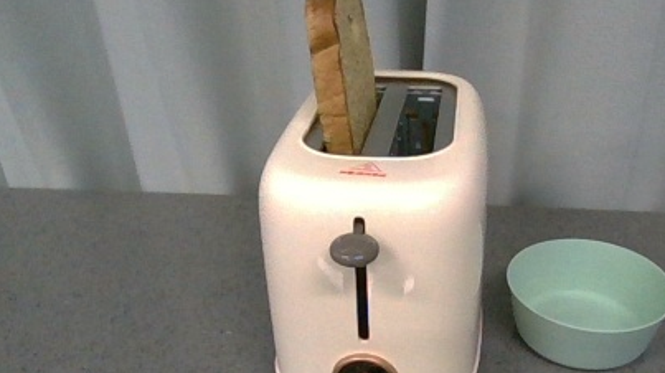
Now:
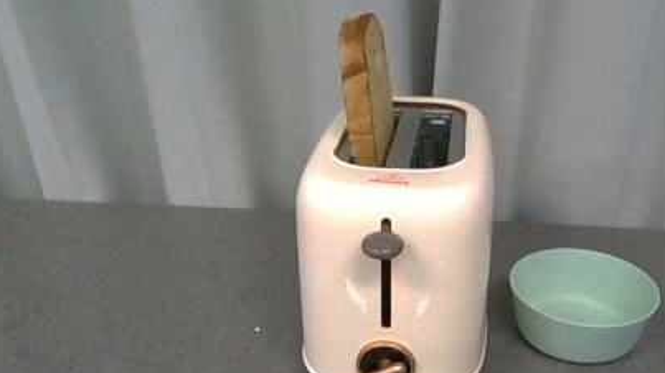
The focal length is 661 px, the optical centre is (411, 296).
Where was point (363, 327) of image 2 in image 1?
[339, 339]
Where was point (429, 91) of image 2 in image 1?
[419, 64]
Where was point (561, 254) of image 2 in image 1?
[565, 245]
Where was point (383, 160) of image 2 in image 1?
[361, 146]
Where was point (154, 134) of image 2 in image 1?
[121, 115]
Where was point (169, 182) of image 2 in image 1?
[140, 166]
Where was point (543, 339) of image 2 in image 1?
[545, 343]
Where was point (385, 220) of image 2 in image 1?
[358, 219]
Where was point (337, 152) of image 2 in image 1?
[307, 139]
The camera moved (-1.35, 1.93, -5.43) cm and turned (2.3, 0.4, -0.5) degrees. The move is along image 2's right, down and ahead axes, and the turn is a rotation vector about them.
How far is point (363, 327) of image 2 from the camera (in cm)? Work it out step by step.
In image 1: (339, 339)
Lens distortion: small
Without the rotation = (339, 339) rotated by (-2.3, -0.4, 0.5) degrees = (334, 365)
Shift in y = 365 − 327 = 38 px
Pixels from centre = 365 − 296 = 69 px
Depth = (focal length × move down − pixels from centre × move ahead) ÷ shift = (661 × 1.93 − 69 × (-5.43)) ÷ 38 = (1275.73 − (-374.67)) ÷ 38 = 1650.4 ÷ 38 = 43.4 cm
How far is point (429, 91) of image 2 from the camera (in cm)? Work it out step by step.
In image 1: (419, 64)
Lens distortion: small
Without the rotation = (419, 64) rotated by (-2.3, -0.4, 0.5) degrees = (416, 93)
Shift in x = 416 − 429 = -13 px
Pixels from centre = 416 − 411 = 5 px
Depth = (focal length × move right − pixels from centre × move ahead) ÷ shift = (661 × (-1.35) − 5 × (-5.43)) ÷ (-13) = (-892.35 − (-27.15)) ÷ (-13) = -865.2 ÷ (-13) = 66.6 cm
